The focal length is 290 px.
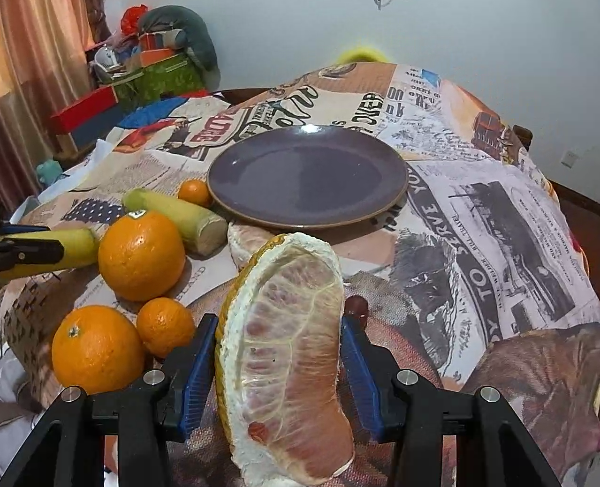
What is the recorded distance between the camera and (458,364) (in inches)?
5.70

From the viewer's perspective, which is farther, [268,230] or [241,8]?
[241,8]

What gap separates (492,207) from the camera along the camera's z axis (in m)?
0.252

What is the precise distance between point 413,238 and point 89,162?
35.81 inches

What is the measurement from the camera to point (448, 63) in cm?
107.3

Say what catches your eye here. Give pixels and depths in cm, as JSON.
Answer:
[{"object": "peeled pomelo wedge", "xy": [286, 354], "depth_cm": 9.7}, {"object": "empty purple plate", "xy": [239, 203], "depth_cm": 24.1}]

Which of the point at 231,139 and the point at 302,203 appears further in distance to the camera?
the point at 231,139

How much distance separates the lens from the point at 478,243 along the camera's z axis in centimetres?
21.8

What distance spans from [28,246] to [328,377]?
7.99 inches

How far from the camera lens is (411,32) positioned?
1033 mm

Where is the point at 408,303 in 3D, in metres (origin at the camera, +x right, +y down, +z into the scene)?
(0.070, 0.038, 0.175)

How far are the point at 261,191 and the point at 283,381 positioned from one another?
7.75 inches

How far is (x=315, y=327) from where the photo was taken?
0.106 meters

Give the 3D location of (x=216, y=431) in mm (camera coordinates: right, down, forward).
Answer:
(-40, 95, 120)

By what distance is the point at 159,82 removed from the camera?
1.263 m

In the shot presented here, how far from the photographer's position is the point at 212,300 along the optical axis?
184mm

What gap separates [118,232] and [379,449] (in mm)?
202

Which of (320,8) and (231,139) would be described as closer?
(231,139)
